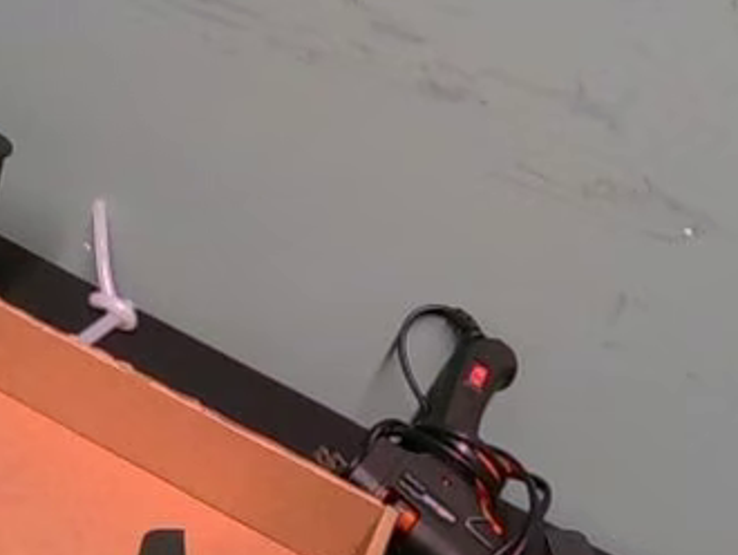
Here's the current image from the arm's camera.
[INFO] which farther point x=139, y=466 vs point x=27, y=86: point x=27, y=86
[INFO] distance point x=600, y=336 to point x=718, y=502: 10 cm
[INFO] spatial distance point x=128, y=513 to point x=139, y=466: 3 cm
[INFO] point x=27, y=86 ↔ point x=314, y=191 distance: 16 cm
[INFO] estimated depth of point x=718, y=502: 41 cm
